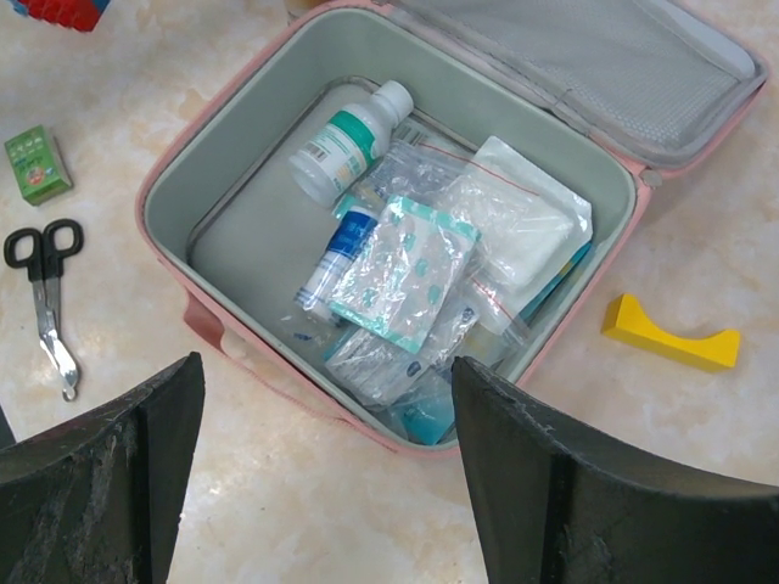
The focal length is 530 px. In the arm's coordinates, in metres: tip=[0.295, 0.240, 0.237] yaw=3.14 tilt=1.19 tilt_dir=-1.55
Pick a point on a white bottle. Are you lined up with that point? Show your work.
White bottle: pixel (346, 146)
Spot straight below the gripper: (344, 417)
Gap right in the image ≈ 0.000 m
Gap up in the image ≈ 0.185 m
Image right, in the arm's axes = (cos(yaw), sin(yaw)) = (cos(3.14), sin(3.14)) = (-1.000, 0.002)
Image up, in the arm's axes = (-sin(yaw), cos(yaw)) = (-0.002, -1.000)
Move = gap right × image right + gap up × image up = 0.000 × (-1.000, 0.002) + 0.185 × (-0.002, -1.000) = (0.000, -0.185) m
New position = tip + move = (0.295, 0.240) + (0.000, -0.185) = (0.295, 0.055) m
Distance to move = √(0.000² + (-0.185)²) = 0.185 m
Lined up (within 0.02 m)? 0.185 ≥ 0.02, so no
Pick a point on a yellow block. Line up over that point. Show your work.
Yellow block: pixel (707, 353)
Spot straight below the gripper: (344, 417)
Gap right in the image ≈ 0.229 m
Gap up in the image ≈ 0.043 m
Image right, in the arm's axes = (cos(yaw), sin(yaw)) = (cos(3.14), sin(3.14)) = (-1.000, 0.002)
Image up, in the arm's axes = (-sin(yaw), cos(yaw)) = (-0.002, -1.000)
Move = gap right × image right + gap up × image up = 0.229 × (-1.000, 0.002) + 0.043 × (-0.002, -1.000) = (-0.229, -0.043) m
New position = tip + move = (0.295, 0.240) + (-0.229, -0.043) = (0.066, 0.197) m
Distance to move = √((-0.229)² + (-0.043)²) = 0.233 m
Lined up before moving (within 0.02 m)? 0.233 ≥ 0.02, so no
